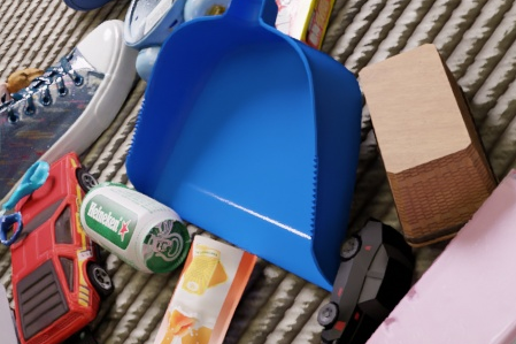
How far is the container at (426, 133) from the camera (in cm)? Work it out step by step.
Edges: (398, 55), (457, 233)
Physical size ≈ 11.4 cm
Size in the image = √((457 − 398)² + (233 − 55)²) = 188 px
Focal length ≈ 1050 px
Distance = focal length × physical size ÷ size in the image = 1050 × 11.4 ÷ 188 = 63.7 cm
